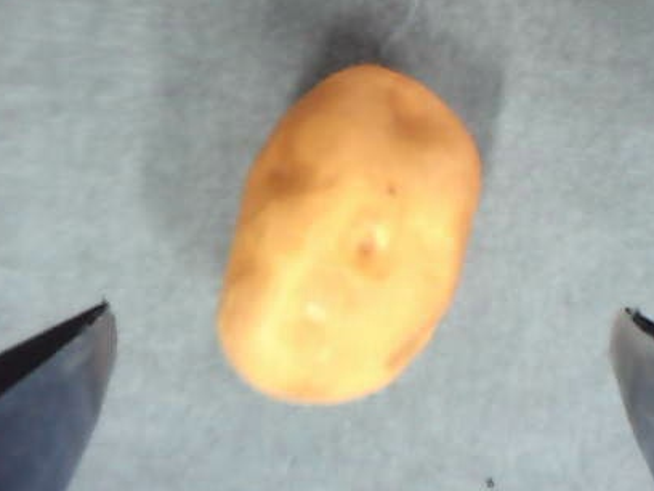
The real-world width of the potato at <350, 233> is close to 6.2 cm.
